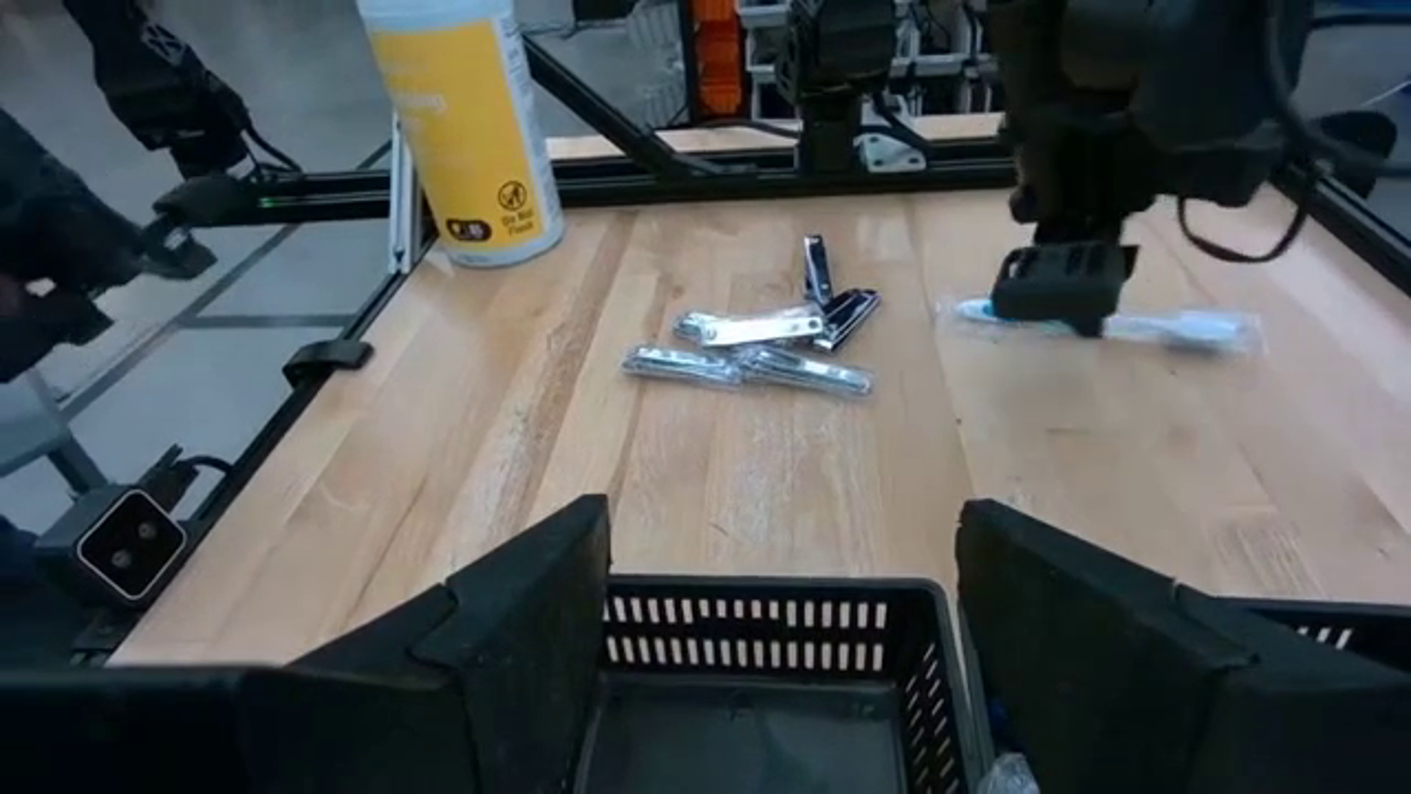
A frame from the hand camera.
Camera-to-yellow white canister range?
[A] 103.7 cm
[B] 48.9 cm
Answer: B
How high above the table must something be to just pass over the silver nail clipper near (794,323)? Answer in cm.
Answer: 1.7 cm.
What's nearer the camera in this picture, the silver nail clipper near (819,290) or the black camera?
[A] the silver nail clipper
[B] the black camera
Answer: B
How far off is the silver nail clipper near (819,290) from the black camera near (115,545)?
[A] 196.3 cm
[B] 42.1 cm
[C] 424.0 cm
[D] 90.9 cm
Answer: B
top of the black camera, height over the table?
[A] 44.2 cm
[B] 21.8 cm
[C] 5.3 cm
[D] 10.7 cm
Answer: C
